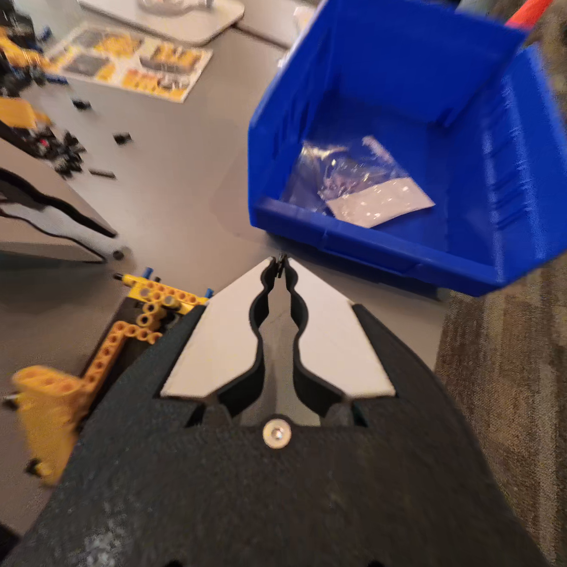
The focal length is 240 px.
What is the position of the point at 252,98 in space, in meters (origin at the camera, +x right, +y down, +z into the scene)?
(-0.042, -0.250, 0.322)

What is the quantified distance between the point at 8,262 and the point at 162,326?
0.16 meters

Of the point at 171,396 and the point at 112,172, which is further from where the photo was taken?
the point at 112,172

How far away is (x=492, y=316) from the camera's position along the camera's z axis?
1066 millimetres

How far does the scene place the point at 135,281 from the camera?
169 millimetres

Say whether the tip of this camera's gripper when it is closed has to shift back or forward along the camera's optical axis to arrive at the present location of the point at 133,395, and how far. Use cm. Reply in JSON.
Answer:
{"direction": "back", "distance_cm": 8.9}

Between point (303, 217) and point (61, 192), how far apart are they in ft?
0.58

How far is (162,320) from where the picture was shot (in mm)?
162

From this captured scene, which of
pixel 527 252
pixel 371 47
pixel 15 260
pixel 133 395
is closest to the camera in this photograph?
pixel 133 395

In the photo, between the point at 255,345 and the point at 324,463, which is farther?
the point at 255,345

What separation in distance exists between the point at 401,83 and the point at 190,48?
1.007 ft

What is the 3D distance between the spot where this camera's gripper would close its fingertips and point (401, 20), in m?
0.33

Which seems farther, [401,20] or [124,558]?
[401,20]

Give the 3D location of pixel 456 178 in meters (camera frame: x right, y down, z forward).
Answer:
(0.201, -0.122, 0.276)

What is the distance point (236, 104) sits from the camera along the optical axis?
1.028 feet

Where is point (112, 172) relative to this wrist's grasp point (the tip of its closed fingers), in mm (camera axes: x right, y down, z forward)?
(-173, -98, 88)

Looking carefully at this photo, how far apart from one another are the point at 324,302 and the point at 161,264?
0.562ft

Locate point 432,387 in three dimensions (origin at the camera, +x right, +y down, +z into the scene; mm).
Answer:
(41, 29, 66)

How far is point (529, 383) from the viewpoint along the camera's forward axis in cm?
96.1

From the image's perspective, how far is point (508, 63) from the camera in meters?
0.26

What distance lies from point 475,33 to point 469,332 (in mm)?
1079

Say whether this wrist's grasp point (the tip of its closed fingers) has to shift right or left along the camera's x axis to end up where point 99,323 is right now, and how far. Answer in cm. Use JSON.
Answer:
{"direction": "left", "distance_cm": 14.3}

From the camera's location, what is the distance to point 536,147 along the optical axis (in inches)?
7.54

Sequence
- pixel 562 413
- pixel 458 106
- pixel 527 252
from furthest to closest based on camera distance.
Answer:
pixel 562 413 → pixel 458 106 → pixel 527 252

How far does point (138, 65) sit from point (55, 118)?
0.14 metres

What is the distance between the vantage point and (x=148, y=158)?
0.850 feet

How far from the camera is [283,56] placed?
0.37 m
